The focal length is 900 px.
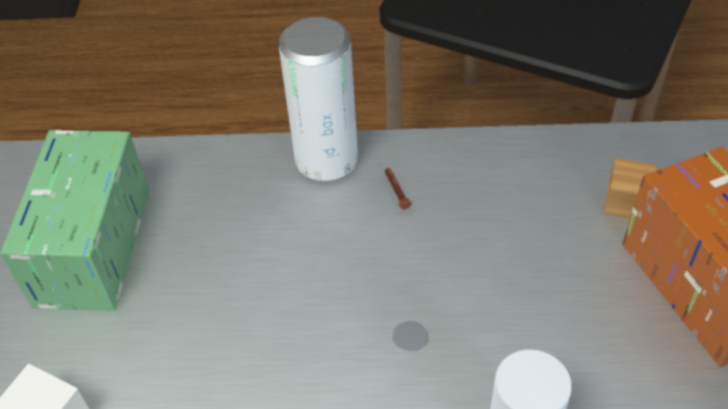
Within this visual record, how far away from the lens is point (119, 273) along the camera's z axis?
0.677 metres

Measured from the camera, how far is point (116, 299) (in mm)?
671

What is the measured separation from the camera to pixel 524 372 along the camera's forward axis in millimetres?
533

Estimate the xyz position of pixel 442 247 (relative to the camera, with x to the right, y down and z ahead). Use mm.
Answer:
(61, 33, 698)

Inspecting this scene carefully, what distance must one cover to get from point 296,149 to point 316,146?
2.5cm

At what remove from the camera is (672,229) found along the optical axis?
620 millimetres

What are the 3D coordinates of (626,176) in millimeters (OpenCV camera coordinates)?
(202, -21, 695)

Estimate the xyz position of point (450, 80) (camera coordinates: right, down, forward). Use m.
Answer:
(0.191, -0.273, 1.989)

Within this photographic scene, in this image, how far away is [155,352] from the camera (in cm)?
64.6

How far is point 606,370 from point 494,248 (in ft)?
0.417

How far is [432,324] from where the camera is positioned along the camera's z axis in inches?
25.73

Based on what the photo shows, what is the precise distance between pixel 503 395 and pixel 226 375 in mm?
209

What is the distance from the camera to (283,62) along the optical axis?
0.660 m

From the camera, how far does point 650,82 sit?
1.300 metres

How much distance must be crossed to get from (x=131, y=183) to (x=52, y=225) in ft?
0.272

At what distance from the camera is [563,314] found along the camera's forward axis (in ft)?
2.149
